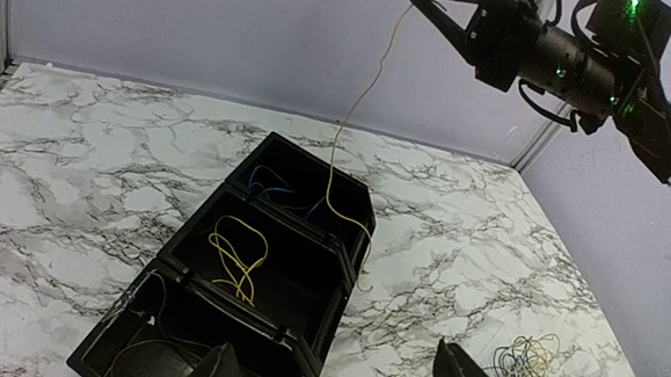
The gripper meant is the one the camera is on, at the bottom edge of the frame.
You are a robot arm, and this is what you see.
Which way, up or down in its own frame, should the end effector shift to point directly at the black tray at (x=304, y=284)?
In the gripper frame, the vertical direction toward the black tray at (x=304, y=284) is down.
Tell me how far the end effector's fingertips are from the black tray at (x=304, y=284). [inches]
The distance from the fingertips to the black tray at (x=304, y=284) is 13.7 in.
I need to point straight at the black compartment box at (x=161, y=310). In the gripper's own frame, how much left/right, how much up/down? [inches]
In the gripper frame, pointing the fingers straight at the black compartment box at (x=161, y=310) calls for a shift of 6.3 in left and 6.8 in down.
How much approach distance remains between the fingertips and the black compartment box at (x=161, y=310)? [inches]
Moving straight along its axis, the tool tip reaches the level of the black compartment box at (x=161, y=310) after 6.8 in.
